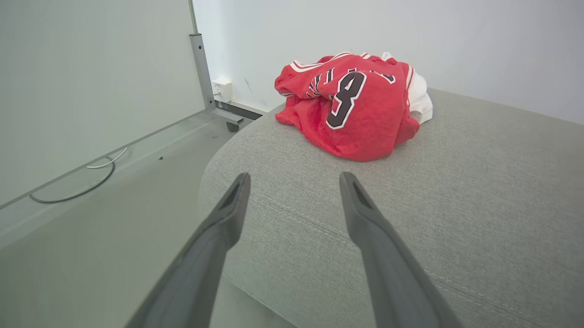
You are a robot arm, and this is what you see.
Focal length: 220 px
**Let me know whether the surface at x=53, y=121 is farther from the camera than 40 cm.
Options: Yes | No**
Yes

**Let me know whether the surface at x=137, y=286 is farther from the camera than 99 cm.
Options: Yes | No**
No

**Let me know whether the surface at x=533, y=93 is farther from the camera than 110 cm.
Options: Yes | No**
No

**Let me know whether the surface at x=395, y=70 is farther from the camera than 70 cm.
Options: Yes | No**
No

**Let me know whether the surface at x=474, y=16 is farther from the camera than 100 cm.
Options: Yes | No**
No

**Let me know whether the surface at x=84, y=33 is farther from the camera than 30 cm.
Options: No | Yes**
Yes

